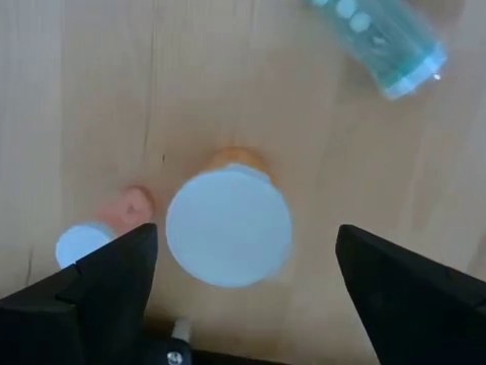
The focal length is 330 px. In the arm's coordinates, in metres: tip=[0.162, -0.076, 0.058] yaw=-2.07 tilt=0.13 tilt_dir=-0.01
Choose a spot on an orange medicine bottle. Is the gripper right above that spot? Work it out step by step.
Orange medicine bottle: pixel (228, 225)
Where the gripper would land: (247, 234)
Offset right in the image ≈ -0.006 m
Offset up in the image ≈ 0.003 m
Image right, in the arm's axes = (cos(yaw), sin(yaw)) = (cos(-2.07), sin(-2.07)) = (-0.479, -0.878)
Image up, in the arm's axes = (-sin(yaw), cos(yaw)) = (0.878, -0.479)
Move = offset right × image right + offset up × image up = -0.006 × (-0.479, -0.878) + 0.003 × (0.878, -0.479) = (0.006, 0.004) m
New position = tip + move = (0.162, -0.076) + (0.006, 0.004) = (0.168, -0.072) m
Distance to move = √(0.006² + 0.004²) = 0.007 m
Lined up (within 0.02 m)? 0.007 < 0.02, so yes
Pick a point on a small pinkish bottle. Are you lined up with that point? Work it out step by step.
Small pinkish bottle: pixel (93, 238)
Where the gripper would land: (247, 234)
Offset right in the image ≈ -0.059 m
Offset up in the image ≈ -0.005 m
Image right, in the arm's axes = (cos(yaw), sin(yaw)) = (cos(-2.07), sin(-2.07)) = (-0.479, -0.878)
Image up, in the arm's axes = (-sin(yaw), cos(yaw)) = (0.878, -0.479)
Move = offset right × image right + offset up × image up = -0.059 × (-0.479, -0.878) + (-0.005) × (0.878, -0.479) = (0.024, 0.054) m
New position = tip + move = (0.162, -0.076) + (0.024, 0.054) = (0.186, -0.022) m
Distance to move = √(0.024² + 0.054²) = 0.059 m
Lined up (within 0.02 m)? 0.059 ≥ 0.02, so no
